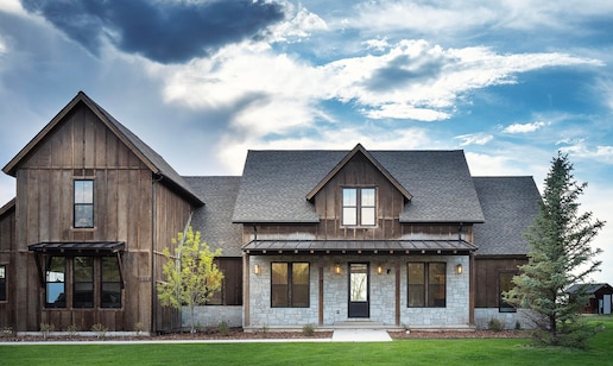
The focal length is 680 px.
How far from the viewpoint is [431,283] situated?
1152 inches

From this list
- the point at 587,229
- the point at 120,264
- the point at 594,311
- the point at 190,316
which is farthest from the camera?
the point at 594,311

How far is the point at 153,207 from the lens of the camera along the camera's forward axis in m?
27.2

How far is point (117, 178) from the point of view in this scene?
26936 mm

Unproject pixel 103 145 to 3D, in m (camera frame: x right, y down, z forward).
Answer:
(-8.08, -1.49, 27.02)

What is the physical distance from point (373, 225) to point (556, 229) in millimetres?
9242

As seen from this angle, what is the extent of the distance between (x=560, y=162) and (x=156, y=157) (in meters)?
18.2

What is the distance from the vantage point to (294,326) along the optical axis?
28.7m

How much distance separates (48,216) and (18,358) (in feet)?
28.0

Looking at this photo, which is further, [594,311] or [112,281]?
[594,311]

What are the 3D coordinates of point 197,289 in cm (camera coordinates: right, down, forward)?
(-445, 435, 2781)

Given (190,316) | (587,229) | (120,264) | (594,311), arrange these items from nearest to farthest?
(587,229), (120,264), (190,316), (594,311)

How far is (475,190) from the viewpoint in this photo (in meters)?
33.3

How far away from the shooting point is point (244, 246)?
94.6 ft

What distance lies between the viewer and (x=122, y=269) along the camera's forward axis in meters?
26.4

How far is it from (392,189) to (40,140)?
48.1 ft

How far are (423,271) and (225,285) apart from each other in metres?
8.96

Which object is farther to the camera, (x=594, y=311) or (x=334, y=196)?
(x=594, y=311)

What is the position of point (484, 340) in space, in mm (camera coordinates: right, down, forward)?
(6288, 5579, 24364)

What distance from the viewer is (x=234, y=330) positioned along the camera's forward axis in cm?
2981

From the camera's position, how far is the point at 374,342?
2280 centimetres

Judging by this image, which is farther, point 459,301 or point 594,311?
point 594,311

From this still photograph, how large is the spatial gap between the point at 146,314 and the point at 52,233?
195 inches
